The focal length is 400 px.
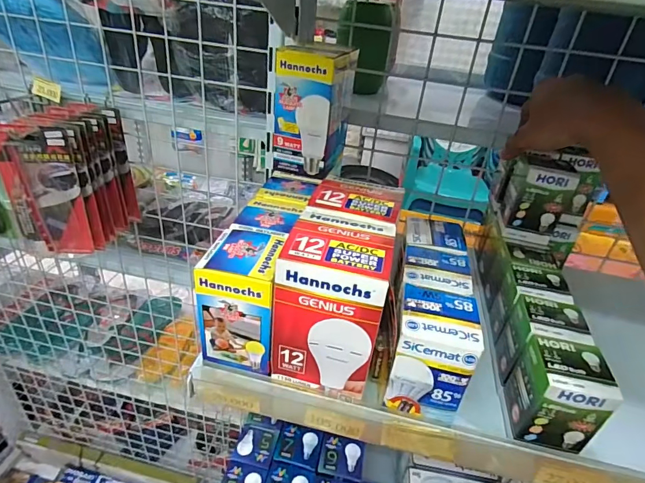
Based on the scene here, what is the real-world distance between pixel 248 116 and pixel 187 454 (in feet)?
3.842

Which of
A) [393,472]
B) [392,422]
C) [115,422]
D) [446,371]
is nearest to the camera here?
[446,371]

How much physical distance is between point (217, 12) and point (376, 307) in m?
0.504

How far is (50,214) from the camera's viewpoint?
61.0 centimetres

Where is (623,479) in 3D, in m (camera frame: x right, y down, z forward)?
(0.241, 0.190, 0.318)

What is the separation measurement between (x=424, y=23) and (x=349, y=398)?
8.745 ft

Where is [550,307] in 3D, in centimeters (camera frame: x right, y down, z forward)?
(21.1, 6.1, 36.7)

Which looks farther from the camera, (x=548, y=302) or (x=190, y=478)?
(x=190, y=478)

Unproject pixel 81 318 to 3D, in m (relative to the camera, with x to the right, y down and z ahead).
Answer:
(-0.646, 0.207, 1.065)

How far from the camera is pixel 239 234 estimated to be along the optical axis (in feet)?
1.134

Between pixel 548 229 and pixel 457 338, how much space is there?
0.251 meters

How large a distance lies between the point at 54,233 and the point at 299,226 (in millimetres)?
511

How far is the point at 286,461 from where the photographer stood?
0.553m

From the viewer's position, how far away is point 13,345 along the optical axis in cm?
113.9

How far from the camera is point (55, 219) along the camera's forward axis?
0.618 m

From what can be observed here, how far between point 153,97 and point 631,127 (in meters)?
0.719

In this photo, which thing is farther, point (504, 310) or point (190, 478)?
point (190, 478)

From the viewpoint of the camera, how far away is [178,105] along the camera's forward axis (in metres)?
0.712

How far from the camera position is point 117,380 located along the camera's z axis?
113.0cm

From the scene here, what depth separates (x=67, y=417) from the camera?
4.398 ft

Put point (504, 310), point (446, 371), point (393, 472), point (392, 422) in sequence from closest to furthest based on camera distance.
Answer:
point (446, 371) < point (392, 422) < point (504, 310) < point (393, 472)

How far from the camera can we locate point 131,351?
1106 mm

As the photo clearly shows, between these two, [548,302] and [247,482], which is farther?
[247,482]
